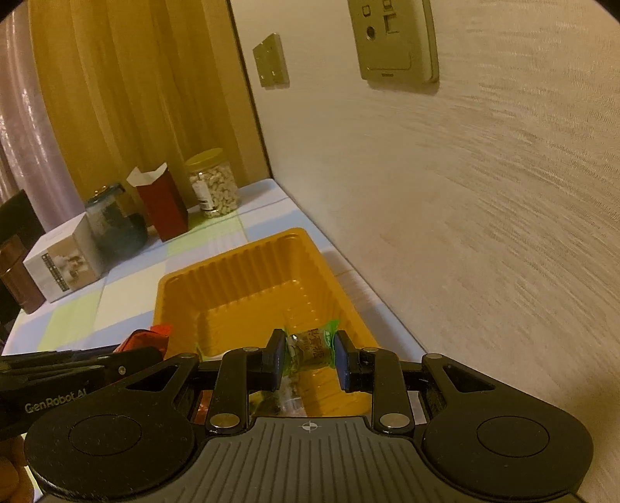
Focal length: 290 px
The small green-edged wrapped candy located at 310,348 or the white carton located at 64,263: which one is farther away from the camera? The white carton.
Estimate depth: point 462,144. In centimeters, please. 14 centimeters.
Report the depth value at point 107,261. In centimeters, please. 60 centimeters.
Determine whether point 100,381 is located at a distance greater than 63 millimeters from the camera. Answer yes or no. Yes.
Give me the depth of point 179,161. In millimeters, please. 640 millimeters.
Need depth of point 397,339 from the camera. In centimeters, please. 31 centimeters.
